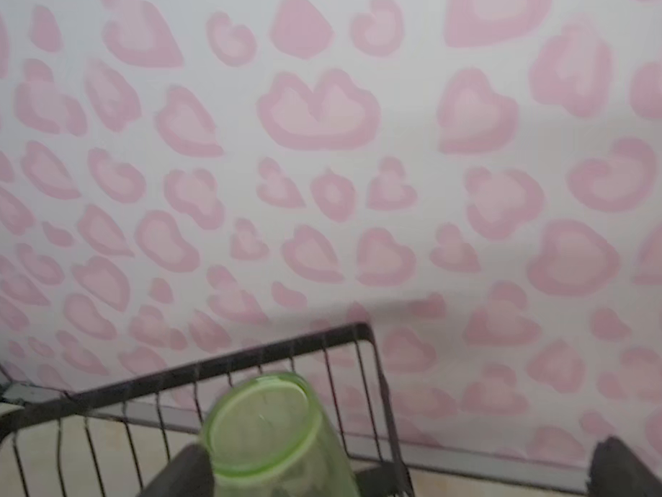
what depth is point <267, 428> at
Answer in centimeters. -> 27 centimeters.
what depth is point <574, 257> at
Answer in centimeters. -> 37 centimeters.
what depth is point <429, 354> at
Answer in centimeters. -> 49 centimeters.
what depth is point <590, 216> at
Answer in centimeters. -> 34 centimeters.
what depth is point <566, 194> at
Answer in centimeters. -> 34 centimeters.
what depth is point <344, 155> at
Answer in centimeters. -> 39 centimeters.
